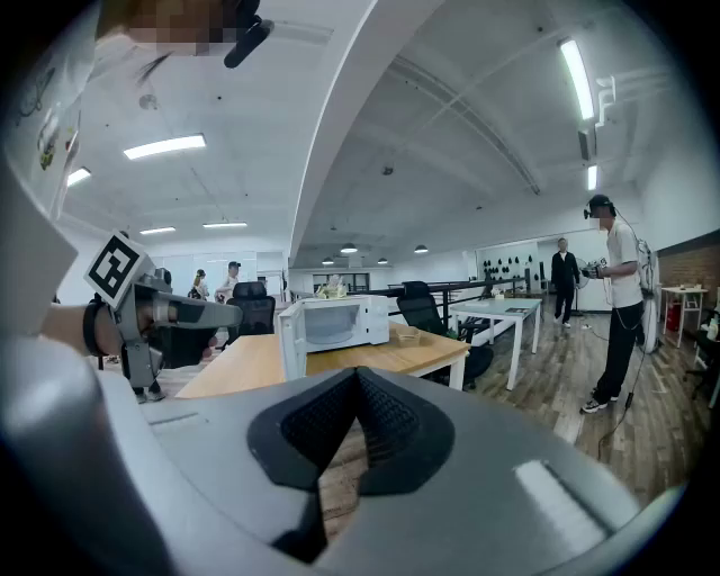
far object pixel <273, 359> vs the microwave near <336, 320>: the microwave near <336, 320>
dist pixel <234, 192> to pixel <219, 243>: 192 cm
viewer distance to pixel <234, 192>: 306 cm
